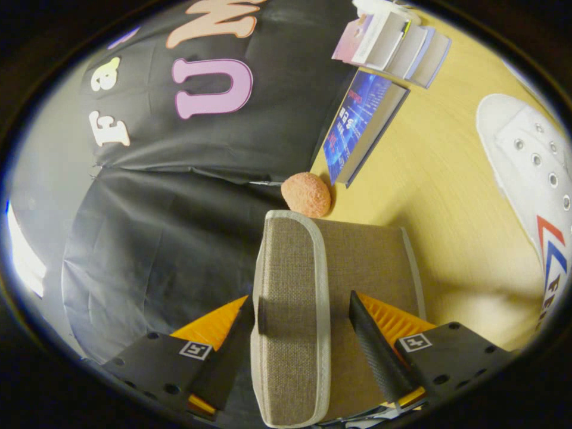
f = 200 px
**Say the depth of the blue-covered book @ <362, 128>.**
11.5 inches from the camera.

**Say the depth of the spot at pixel <305, 95>.**
22.4 inches from the camera.

**Say the depth of the spot at pixel <434, 221>.**
7.0 inches from the camera.

**Say the depth of the rough orange ball @ <305, 193>.**
18.6 inches from the camera.

**Say the depth of the spot at pixel <396, 108>.**
9.3 inches from the camera.

**Say the depth of the spot at pixel <177, 273>.**
25.2 inches from the camera.

**How far away does the spot at pixel <326, 212> sit from the point where this was shot?**
20.2 inches from the camera.

